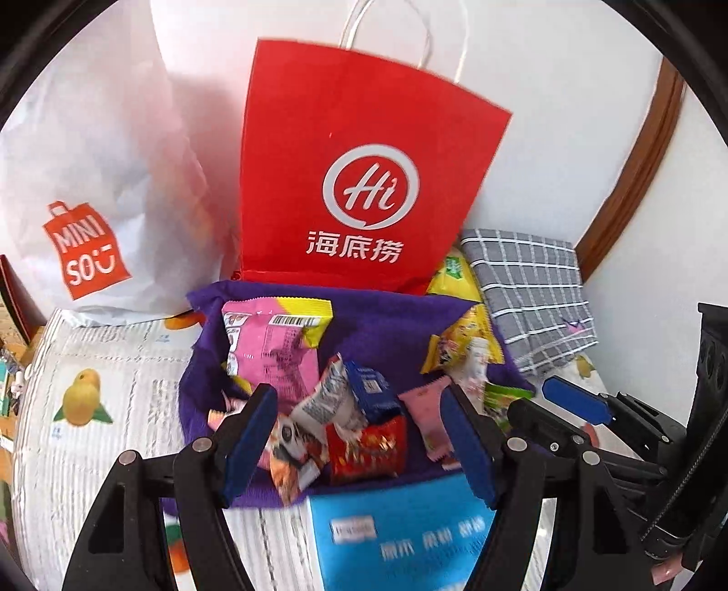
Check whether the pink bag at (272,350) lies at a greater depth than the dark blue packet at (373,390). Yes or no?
no
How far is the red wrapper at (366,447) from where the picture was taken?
~192 mm
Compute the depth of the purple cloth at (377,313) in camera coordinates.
~324 mm
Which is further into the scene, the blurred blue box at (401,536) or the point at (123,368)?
the point at (123,368)
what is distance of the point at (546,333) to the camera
~361 mm
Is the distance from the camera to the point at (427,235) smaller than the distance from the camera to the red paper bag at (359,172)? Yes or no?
no
